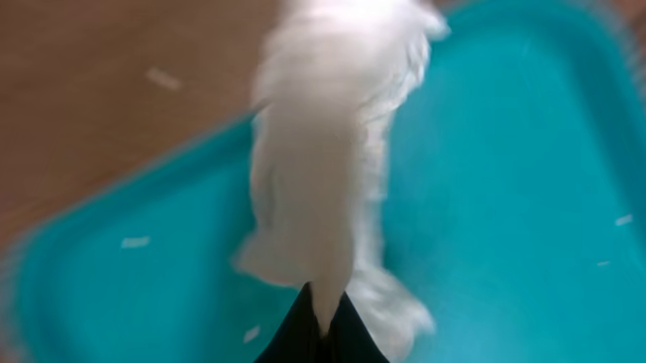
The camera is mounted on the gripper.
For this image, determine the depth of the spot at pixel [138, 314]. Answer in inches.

6.3 inches

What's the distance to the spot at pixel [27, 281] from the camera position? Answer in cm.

15.7 centimeters

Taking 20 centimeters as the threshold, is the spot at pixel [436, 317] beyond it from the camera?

no

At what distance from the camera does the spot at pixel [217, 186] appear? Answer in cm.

15.0 centimeters

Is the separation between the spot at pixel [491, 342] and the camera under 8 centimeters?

no

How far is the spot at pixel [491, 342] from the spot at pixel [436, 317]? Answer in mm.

29 millimeters

